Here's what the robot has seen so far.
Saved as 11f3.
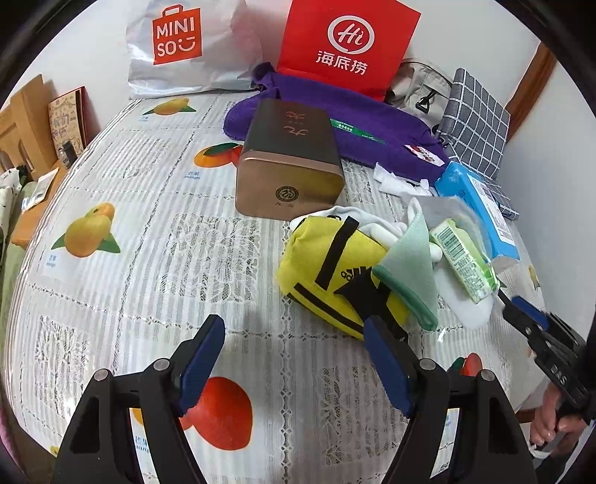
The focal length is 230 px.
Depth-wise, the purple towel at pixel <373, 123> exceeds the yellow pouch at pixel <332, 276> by 20.0 centimetres.
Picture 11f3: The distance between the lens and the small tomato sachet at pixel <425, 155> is 32.8 centimetres.
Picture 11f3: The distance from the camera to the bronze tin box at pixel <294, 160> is 15.2 centimetres.
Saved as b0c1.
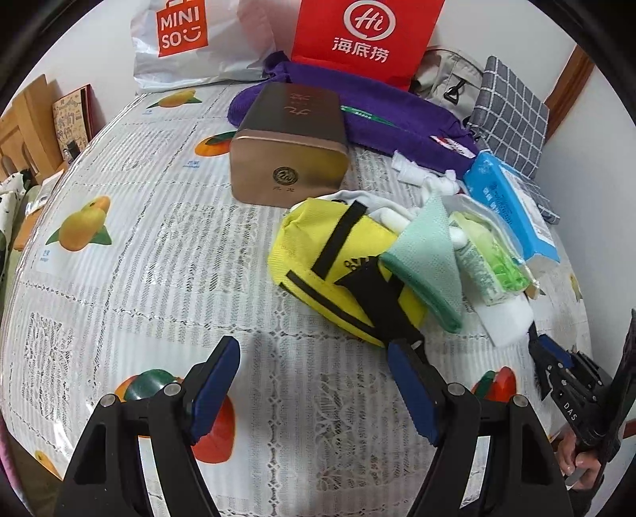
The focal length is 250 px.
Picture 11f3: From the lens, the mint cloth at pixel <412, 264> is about 14.8 centimetres away.
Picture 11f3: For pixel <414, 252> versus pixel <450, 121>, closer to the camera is pixel <414, 252>.
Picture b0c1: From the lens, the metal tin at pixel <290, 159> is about 14.8 centimetres away.
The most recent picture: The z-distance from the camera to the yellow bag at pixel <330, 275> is 14.4 centimetres.
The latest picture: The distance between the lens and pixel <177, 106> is 24.1 centimetres.
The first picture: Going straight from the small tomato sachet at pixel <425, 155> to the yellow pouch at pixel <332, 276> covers 33.1 centimetres.
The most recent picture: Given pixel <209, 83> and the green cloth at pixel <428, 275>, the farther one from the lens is pixel <209, 83>.
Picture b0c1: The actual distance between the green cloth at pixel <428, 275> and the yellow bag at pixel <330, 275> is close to 5.8 centimetres.
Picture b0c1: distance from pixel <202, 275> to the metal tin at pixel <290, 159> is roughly 9.6 centimetres
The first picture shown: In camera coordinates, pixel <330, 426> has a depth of 12.7 centimetres.
